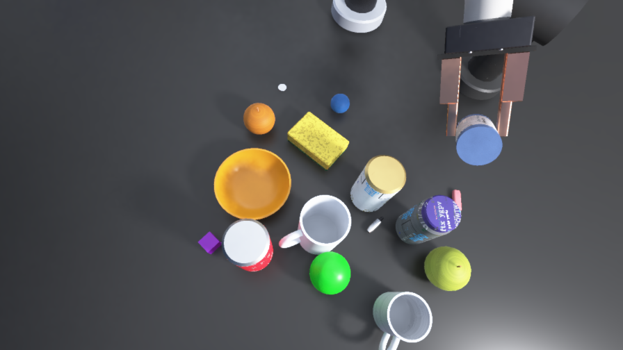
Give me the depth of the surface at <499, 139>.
about 37.8cm
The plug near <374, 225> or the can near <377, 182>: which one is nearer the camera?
the can
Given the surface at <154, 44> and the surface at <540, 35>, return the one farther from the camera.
the surface at <154, 44>
